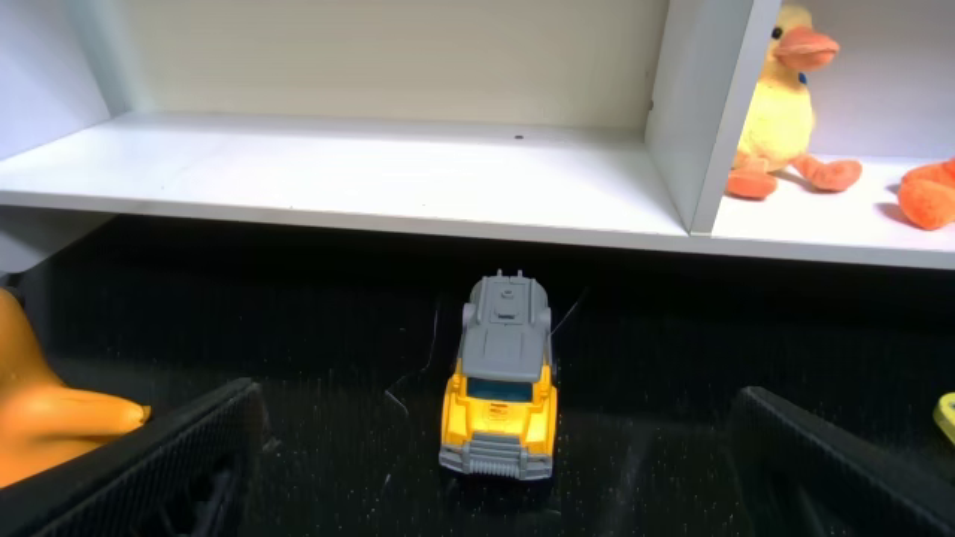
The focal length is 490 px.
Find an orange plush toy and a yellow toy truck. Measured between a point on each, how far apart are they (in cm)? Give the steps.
Orange plush toy: pixel (927, 193), depth ≈ 27.5 cm
Yellow toy truck: pixel (499, 416), depth ≈ 23.4 cm
Offset in the image plane ≈ 27.4 cm
Depth offset = 27.5 - 23.4 = 4.1 cm
Total distance = √(offset in the image plane² + depth offset²) = √(27.4² + 4.1²) = 27.7 cm
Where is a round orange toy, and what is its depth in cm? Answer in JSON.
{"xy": [61, 419], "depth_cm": 20.2}
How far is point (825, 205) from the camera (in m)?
0.317
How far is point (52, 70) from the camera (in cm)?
42.8
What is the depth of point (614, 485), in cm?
25.0
